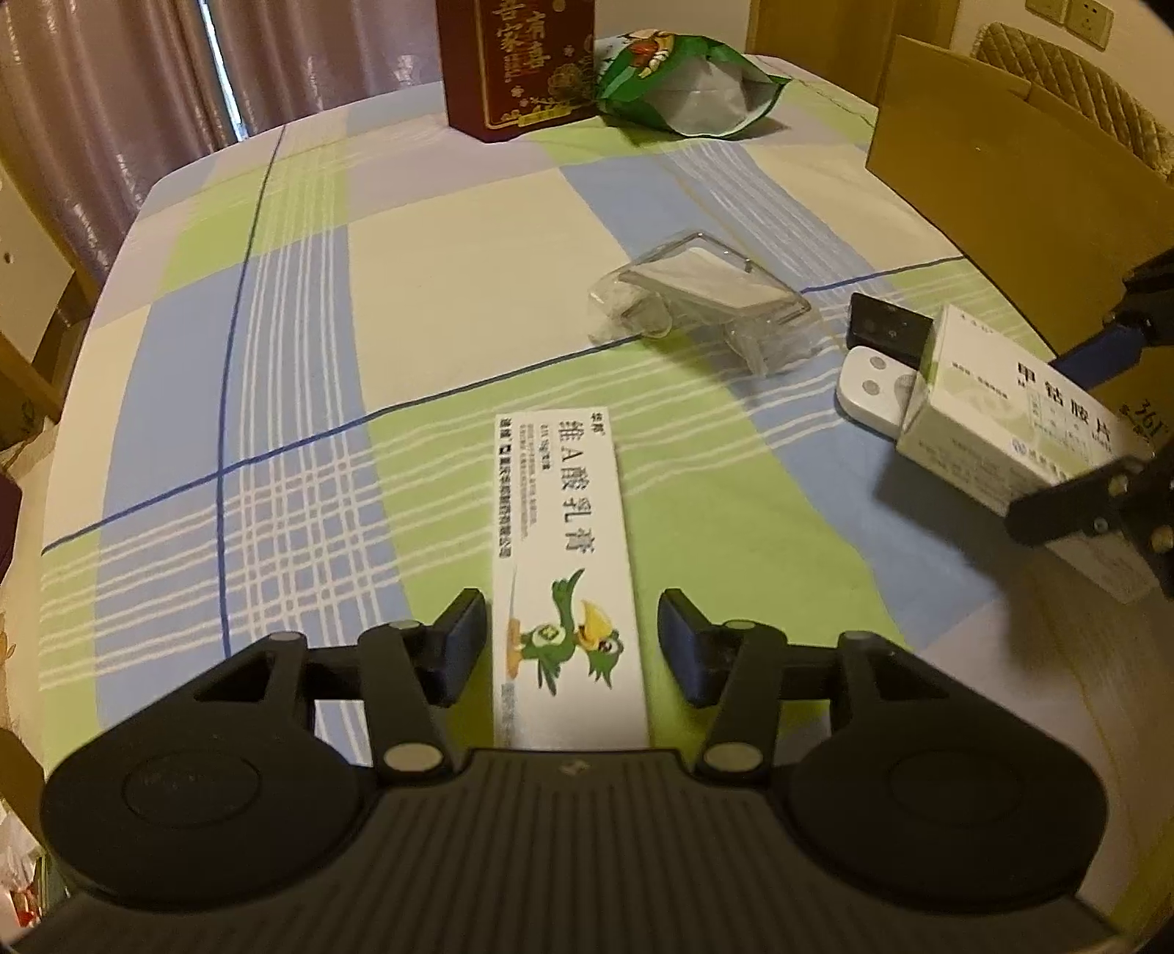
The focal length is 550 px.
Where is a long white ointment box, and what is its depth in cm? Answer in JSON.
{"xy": [565, 557], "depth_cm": 14.1}
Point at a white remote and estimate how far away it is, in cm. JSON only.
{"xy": [872, 388], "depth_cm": 19.4}
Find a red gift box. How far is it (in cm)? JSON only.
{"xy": [513, 58], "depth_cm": 29.6}
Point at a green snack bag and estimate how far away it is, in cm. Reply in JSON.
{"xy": [682, 88], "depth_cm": 31.7}
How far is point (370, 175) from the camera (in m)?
0.325
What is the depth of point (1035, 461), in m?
0.118
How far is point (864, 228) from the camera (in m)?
0.288
